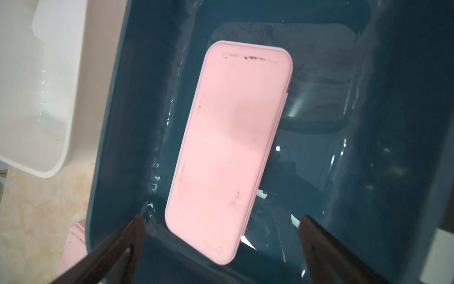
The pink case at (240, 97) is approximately 0.08 meters in width.
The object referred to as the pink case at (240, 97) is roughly 0.19 meters long.
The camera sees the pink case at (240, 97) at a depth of 0.14 meters.
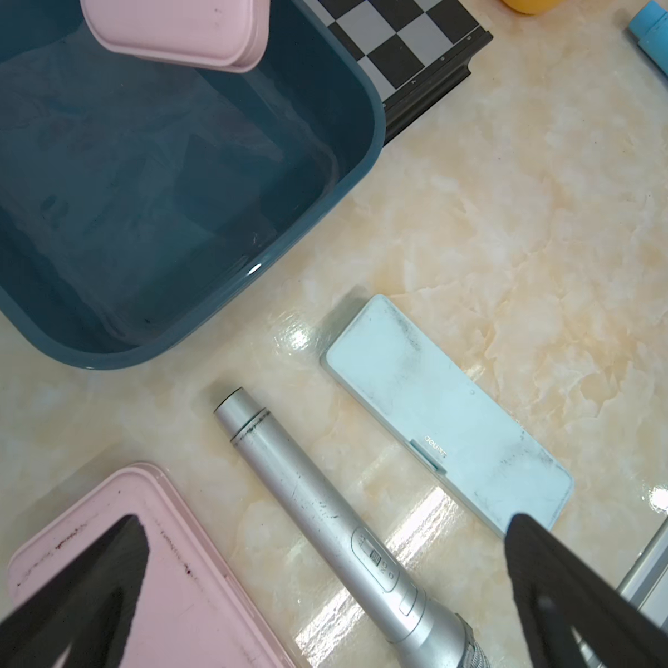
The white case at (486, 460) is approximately 0.06 meters in width.
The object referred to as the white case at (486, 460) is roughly 0.19 meters long.
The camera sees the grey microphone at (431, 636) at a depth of 0.22 meters.
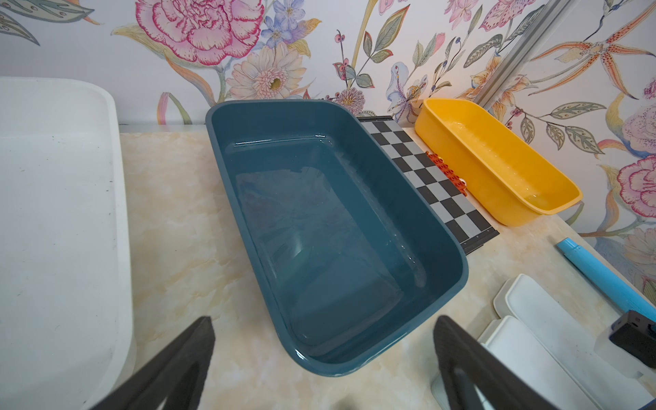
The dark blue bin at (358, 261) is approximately 0.35 meters in width.
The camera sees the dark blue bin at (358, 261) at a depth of 0.32 meters.
